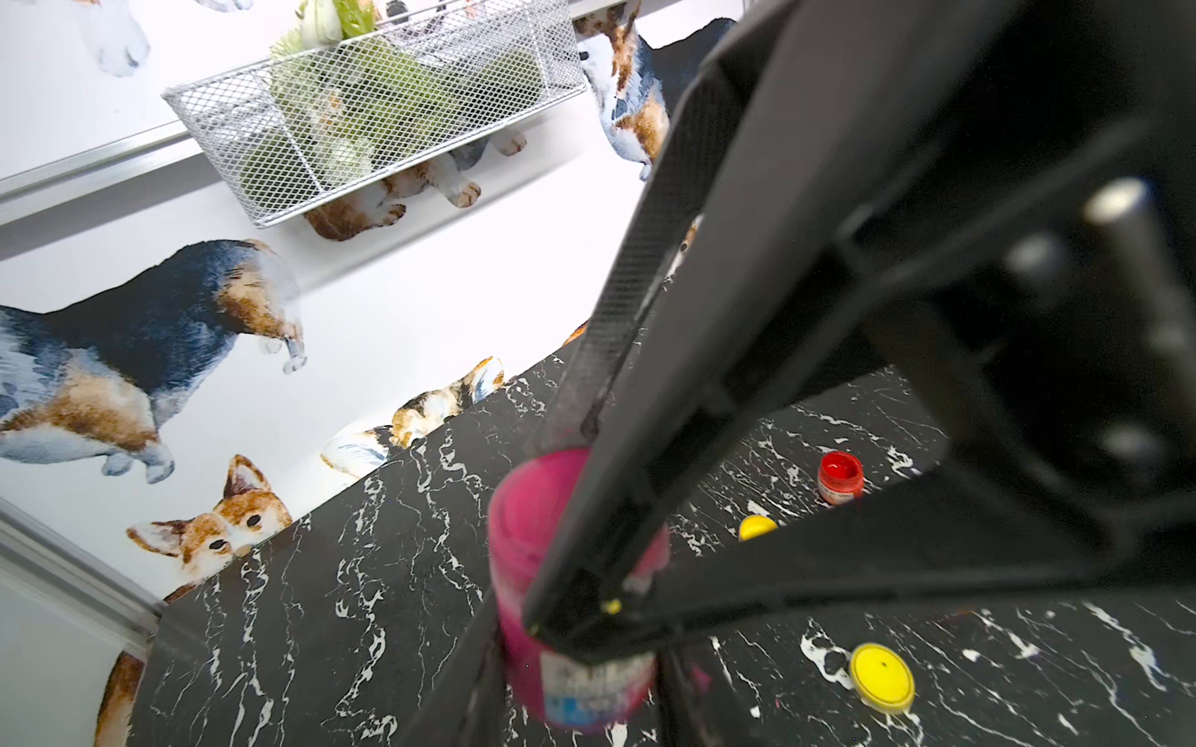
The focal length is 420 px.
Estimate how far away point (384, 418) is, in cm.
63.0
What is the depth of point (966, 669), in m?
0.260
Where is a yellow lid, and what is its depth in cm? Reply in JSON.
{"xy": [882, 675], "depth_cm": 26.1}
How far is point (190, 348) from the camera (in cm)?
48.6
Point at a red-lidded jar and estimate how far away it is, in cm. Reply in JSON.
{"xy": [841, 470], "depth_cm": 35.9}
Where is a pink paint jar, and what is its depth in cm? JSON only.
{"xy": [575, 696], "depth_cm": 7.5}
